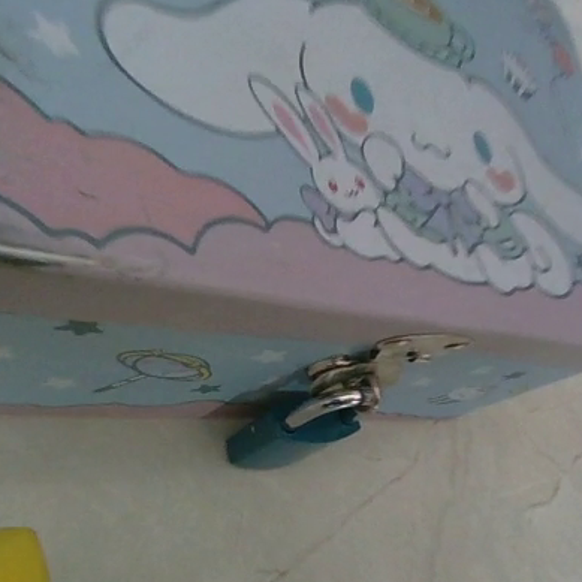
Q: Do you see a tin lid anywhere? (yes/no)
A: yes
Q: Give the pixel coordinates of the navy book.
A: no navy book in view
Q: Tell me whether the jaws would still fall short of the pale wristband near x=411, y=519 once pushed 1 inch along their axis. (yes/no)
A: no pale wristband visible
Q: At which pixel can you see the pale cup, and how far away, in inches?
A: not found
